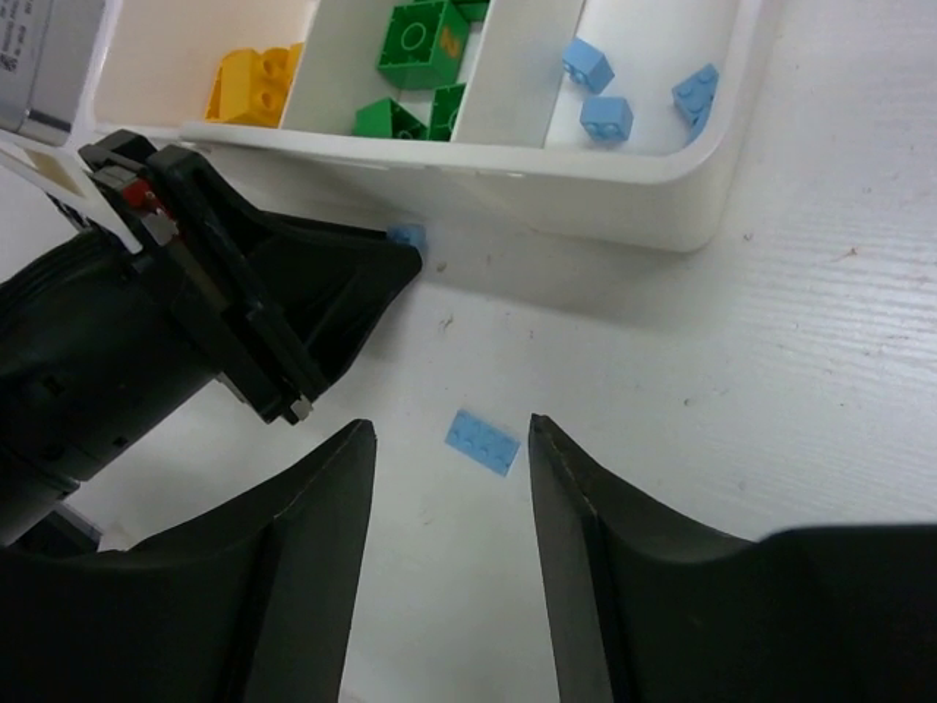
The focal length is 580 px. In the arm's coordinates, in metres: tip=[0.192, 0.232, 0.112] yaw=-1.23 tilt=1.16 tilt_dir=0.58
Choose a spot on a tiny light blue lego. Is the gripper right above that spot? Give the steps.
Tiny light blue lego: at (415, 235)
Going straight down, the gripper lands at: (572, 448)
Gap right in the picture ≈ -0.070 m
Gap up in the picture ≈ 0.104 m
Picture right, in the arm's axes = (cos(yaw), sin(yaw)) = (cos(-1.23), sin(-1.23)) = (0.334, -0.942)
Picture up, in the arm's axes = (-sin(yaw), cos(yaw)) = (0.942, 0.334)
Move = gap right × picture right + gap up × picture up = -0.070 × (0.334, -0.942) + 0.104 × (0.942, 0.334) = (0.075, 0.101) m
Goal = tip + move = (0.192, 0.232) + (0.075, 0.101) = (0.267, 0.333) m
Distance to move = √(0.075² + 0.101²) = 0.126 m
Lined up (within 0.02 m)? 0.126 ≥ 0.02, so no
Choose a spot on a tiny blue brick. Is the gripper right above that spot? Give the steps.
Tiny blue brick: at (483, 443)
Going straight down, the gripper lands at: (572, 448)
Gap right in the picture ≈ -0.038 m
Gap up in the picture ≈ 0.004 m
Picture right, in the arm's axes = (cos(yaw), sin(yaw)) = (cos(-1.23), sin(-1.23)) = (0.334, -0.942)
Picture up, in the arm's axes = (-sin(yaw), cos(yaw)) = (0.942, 0.334)
Move = gap right × picture right + gap up × picture up = -0.038 × (0.334, -0.942) + 0.004 × (0.942, 0.334) = (-0.009, 0.037) m
Goal = tip + move = (0.192, 0.232) + (-0.009, 0.037) = (0.183, 0.269) m
Distance to move = √((-0.009)² + 0.037²) = 0.038 m
Lined up (within 0.02 m)? 0.038 ≥ 0.02, so no
